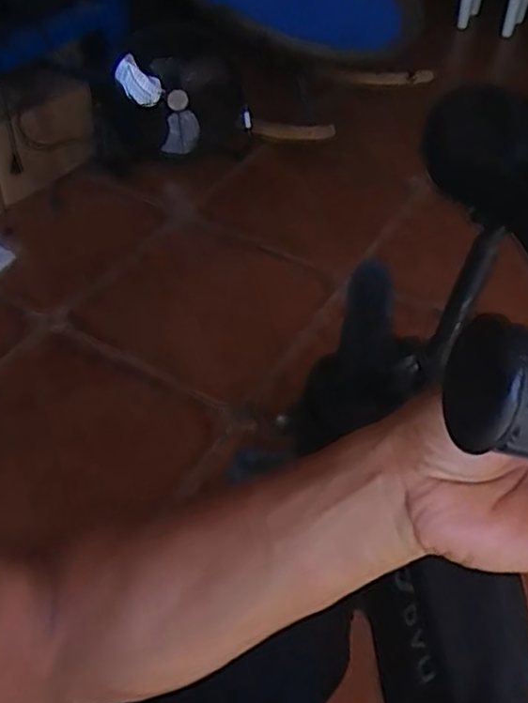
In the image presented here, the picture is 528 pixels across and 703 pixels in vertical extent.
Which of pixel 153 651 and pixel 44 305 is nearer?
pixel 153 651

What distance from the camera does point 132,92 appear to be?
1.618 m

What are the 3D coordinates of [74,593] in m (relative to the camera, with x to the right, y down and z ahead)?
(-0.089, 0.113, 0.326)

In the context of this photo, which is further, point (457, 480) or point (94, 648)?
point (94, 648)

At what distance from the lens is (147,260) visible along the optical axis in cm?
161.0

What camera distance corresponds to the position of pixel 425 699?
0.598 metres

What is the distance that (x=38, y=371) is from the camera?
1.366 m

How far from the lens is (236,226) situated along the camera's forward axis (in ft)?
5.536

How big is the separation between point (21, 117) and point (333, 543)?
156.8 cm

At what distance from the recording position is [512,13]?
2487 millimetres

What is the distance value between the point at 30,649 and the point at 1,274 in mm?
1310

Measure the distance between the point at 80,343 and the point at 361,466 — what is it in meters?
1.213

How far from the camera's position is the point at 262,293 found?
4.955 ft

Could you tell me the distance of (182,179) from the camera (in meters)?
1.816

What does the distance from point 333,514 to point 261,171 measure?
164.0cm

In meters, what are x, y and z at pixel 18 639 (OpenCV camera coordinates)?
(-0.112, 0.130, 0.318)

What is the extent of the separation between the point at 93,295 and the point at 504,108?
1.076m

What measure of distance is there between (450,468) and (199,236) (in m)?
1.465

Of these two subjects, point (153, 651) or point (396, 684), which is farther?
point (396, 684)

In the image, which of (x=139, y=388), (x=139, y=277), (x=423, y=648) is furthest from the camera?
(x=139, y=277)

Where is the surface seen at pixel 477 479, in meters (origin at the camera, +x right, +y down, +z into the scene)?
(0.086, 0.050, 0.278)

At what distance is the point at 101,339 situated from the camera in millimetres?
1445

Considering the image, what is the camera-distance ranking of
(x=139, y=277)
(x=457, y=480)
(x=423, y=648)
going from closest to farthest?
(x=457, y=480) < (x=423, y=648) < (x=139, y=277)
